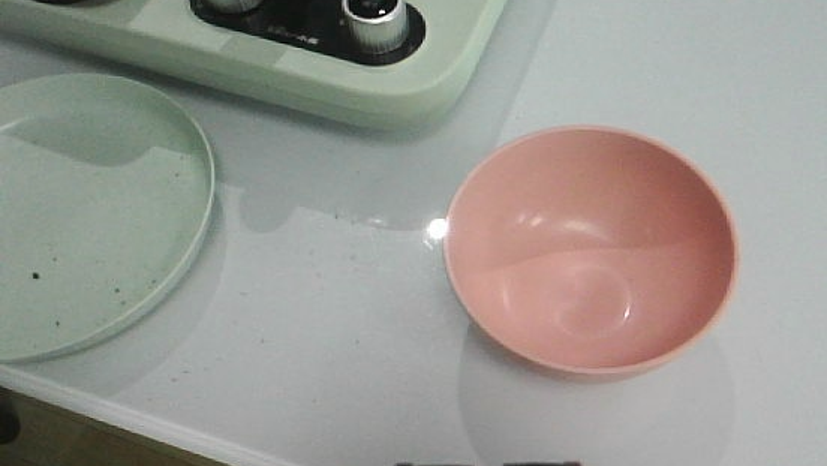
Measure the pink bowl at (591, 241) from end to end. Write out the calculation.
True span: about 13.2 cm
Edge pixels: (445, 250), (736, 250)
Span in the image = 736 - 445 = 291 px
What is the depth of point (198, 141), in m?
0.419
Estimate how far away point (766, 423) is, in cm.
35.8
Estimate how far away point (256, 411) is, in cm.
36.4
